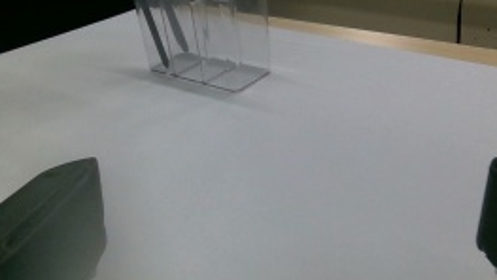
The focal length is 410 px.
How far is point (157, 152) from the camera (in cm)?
31.0
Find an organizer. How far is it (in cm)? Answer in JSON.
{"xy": [201, 6], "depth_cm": 35.4}
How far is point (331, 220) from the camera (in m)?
0.23
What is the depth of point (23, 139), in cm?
34.5
